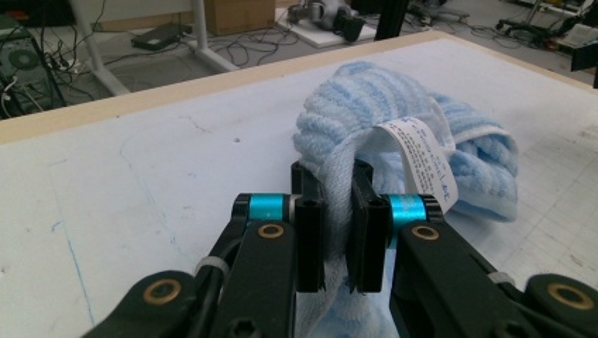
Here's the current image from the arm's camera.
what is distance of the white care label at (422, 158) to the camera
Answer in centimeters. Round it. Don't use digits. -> Twelve centimetres.
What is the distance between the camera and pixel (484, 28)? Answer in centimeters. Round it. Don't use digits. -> Three hundred six centimetres.
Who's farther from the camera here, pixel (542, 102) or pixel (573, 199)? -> Pixel (542, 102).
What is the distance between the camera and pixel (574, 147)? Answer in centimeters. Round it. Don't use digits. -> Thirty-four centimetres.
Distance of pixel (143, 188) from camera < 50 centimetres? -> Yes.
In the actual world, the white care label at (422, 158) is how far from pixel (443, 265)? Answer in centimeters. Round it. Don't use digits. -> Six centimetres.
